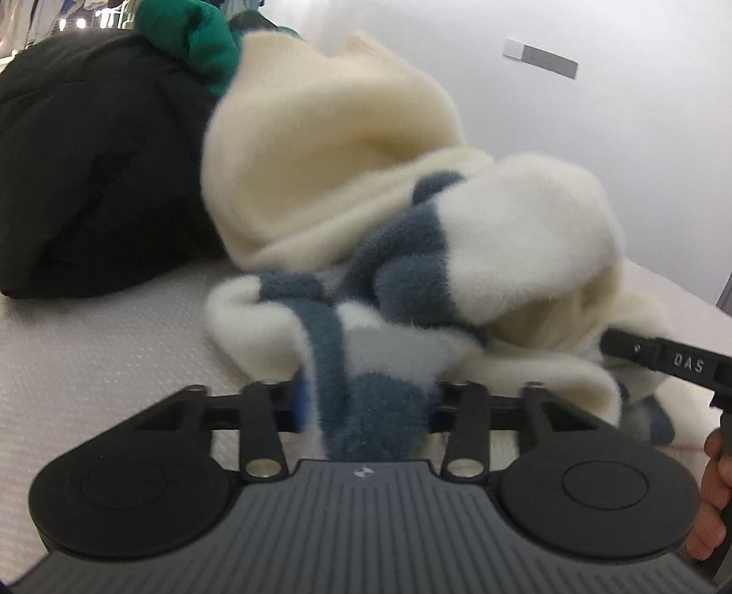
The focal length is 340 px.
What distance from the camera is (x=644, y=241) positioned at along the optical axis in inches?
47.53

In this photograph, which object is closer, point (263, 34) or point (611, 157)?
point (263, 34)

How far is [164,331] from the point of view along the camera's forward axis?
0.185m

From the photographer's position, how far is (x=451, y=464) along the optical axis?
62mm

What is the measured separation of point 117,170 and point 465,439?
225mm

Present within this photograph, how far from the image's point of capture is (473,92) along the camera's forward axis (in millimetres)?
1325

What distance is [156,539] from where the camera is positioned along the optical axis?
0.036m

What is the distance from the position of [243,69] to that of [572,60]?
159.1 cm

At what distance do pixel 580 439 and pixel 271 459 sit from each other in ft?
0.230

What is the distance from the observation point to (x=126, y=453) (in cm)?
5.5

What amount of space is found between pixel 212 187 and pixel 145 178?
0.048m

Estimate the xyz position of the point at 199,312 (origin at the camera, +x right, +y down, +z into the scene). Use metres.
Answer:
(-0.109, 0.015, 0.206)

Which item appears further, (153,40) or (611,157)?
(611,157)

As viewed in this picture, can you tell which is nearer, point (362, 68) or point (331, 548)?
point (331, 548)

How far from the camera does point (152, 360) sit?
16.6 cm

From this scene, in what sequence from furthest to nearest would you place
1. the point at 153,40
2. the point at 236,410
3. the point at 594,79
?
the point at 594,79
the point at 153,40
the point at 236,410

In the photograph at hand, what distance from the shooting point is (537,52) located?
1114 millimetres

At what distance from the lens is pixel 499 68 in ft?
4.023

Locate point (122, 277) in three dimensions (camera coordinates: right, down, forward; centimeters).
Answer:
(-16.6, -0.8, 19.1)

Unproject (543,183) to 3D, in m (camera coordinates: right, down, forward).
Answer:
(0.096, -0.057, 0.161)

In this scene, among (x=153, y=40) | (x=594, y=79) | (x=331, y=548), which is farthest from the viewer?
(x=594, y=79)

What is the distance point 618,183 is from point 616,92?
43.5cm

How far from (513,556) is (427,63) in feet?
5.732
